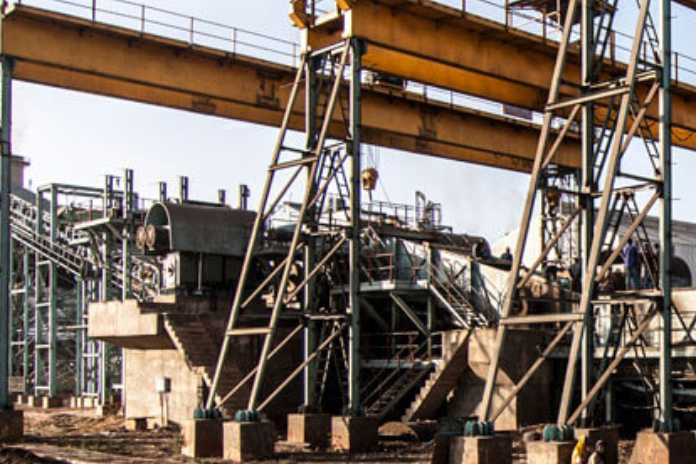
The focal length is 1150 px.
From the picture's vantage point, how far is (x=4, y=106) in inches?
1039

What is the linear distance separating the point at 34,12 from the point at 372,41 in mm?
7633

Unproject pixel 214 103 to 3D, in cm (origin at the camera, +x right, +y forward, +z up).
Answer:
(-337, 2939, 328)

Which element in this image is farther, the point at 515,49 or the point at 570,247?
the point at 570,247

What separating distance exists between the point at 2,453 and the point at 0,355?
4736 mm

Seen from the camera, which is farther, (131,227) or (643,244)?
(131,227)

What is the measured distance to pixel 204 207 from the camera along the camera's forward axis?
3188 centimetres

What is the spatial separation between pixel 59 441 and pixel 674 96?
61.4 feet

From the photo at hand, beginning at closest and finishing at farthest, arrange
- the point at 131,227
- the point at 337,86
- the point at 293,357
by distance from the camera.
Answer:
the point at 337,86, the point at 293,357, the point at 131,227

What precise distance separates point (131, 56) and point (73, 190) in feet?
72.8

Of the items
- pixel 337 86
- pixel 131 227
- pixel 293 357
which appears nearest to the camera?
pixel 337 86

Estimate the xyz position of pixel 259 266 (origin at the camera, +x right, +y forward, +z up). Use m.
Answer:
(-2.39, 31.84, -0.93)

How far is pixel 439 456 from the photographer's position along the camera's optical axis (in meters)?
18.1

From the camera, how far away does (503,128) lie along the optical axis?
35.0 m

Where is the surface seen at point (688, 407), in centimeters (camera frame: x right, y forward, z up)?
(791, 2636, -410)

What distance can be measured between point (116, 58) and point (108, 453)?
29.8 ft

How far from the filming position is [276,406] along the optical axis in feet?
101

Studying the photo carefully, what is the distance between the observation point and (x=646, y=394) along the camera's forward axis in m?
27.2

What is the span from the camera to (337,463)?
72.1ft

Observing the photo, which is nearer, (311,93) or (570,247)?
(311,93)

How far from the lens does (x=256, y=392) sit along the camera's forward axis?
24.2 m

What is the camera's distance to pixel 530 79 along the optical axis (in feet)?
89.8

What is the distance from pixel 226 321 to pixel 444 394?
20.3ft
